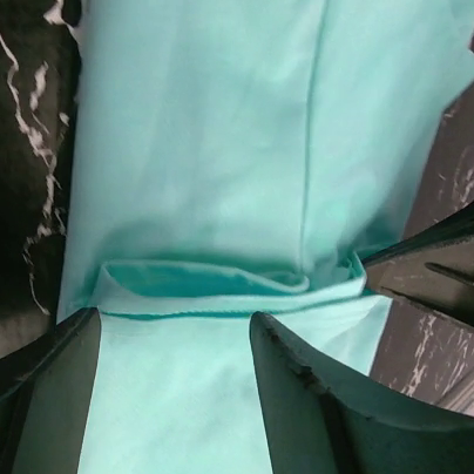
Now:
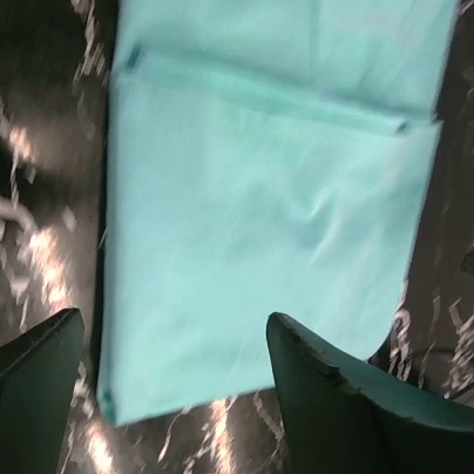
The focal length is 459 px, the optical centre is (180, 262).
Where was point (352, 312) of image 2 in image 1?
hidden
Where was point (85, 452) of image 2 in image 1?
out of view
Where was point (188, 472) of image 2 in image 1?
out of view
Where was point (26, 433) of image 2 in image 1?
on the gripper
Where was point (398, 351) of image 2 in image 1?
hidden
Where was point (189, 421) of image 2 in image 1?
out of view
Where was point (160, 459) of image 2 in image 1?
out of view
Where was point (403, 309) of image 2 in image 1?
hidden
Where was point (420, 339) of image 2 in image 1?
hidden
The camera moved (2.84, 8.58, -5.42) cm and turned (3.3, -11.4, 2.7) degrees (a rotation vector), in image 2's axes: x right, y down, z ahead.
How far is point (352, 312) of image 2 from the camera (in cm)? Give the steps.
Match in image 1: hidden, so can't triangulate
Depth ≈ 32.3 cm
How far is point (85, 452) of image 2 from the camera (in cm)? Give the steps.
Match in image 1: out of view, so can't triangulate
Depth ≈ 26.7 cm
